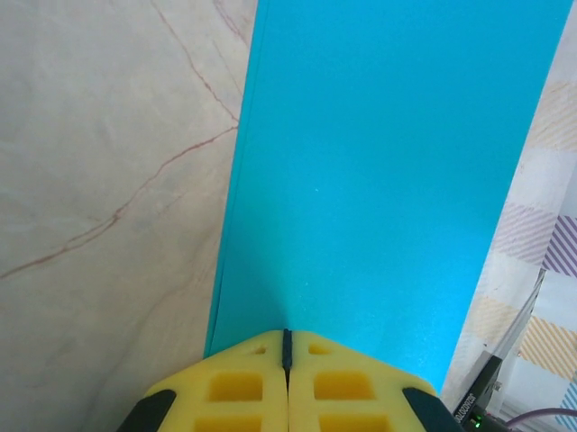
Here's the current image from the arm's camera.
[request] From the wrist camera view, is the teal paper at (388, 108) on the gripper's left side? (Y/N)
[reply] N.
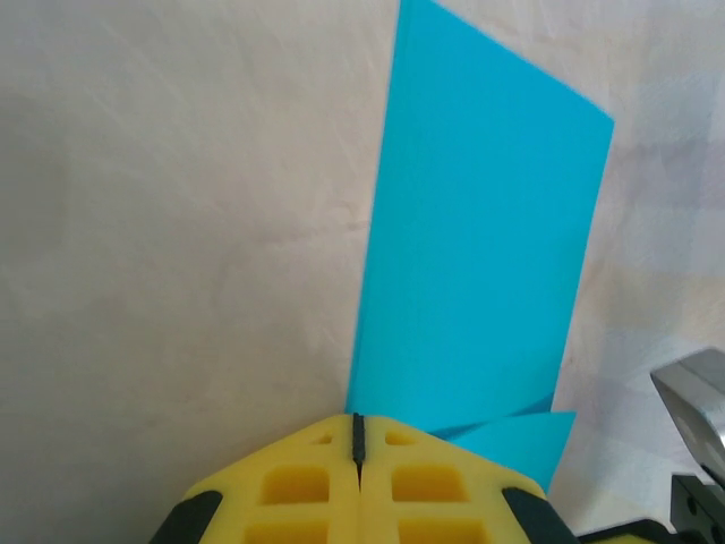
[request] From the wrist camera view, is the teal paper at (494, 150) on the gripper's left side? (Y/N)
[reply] N.
